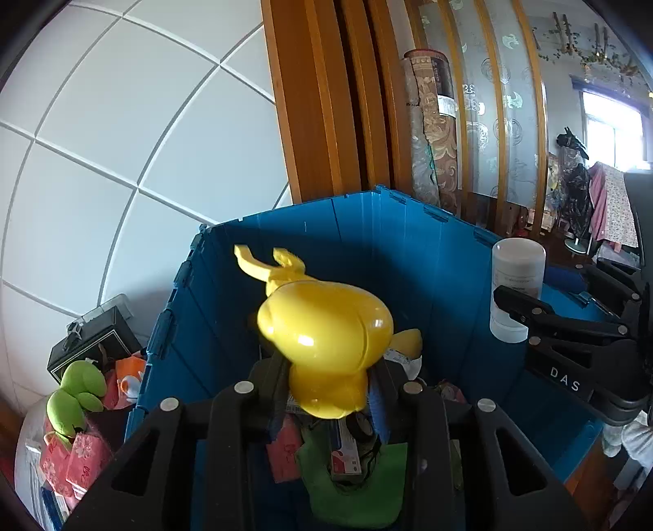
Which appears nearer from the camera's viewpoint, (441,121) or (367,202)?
(367,202)

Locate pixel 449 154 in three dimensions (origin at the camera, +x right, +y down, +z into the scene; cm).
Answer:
(53.6, -52.6, 89.8)

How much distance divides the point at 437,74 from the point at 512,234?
245.1 cm

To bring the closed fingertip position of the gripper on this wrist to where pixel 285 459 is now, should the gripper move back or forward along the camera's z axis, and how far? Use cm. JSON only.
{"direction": "forward", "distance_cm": 12.9}

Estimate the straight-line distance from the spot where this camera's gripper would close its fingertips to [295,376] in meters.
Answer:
0.041

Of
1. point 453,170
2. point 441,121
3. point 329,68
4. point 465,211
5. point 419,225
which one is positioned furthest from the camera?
point 465,211

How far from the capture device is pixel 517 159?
0.825 metres

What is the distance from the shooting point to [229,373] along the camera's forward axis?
11.93 inches

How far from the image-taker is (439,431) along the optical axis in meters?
0.054

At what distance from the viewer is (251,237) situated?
49.7cm

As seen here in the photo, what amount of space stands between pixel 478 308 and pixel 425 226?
0.526 feet

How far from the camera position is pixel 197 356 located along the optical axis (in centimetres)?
23.1

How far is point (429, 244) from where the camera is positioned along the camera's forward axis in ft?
1.251

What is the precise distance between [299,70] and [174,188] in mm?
469

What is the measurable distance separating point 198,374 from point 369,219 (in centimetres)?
46.4

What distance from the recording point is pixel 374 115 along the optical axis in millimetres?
673

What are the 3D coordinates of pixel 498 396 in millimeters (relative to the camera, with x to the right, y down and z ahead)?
(239, 166, 257)

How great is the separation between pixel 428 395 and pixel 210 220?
0.711 m

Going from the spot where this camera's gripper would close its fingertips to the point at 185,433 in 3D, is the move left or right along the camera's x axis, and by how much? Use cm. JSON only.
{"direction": "left", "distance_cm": 4.2}

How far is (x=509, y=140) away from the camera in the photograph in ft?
2.647

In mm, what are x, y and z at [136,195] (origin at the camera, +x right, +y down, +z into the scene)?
(-494, -209, 492)

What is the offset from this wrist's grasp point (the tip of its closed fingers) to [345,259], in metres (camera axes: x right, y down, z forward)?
(0.046, -0.073, 0.449)

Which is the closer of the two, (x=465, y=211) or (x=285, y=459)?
(x=285, y=459)

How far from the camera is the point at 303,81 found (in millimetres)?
537

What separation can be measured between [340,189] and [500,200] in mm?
844

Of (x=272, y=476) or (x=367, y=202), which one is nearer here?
(x=272, y=476)

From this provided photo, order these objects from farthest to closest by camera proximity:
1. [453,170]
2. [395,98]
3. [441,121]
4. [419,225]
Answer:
[453,170], [441,121], [395,98], [419,225]
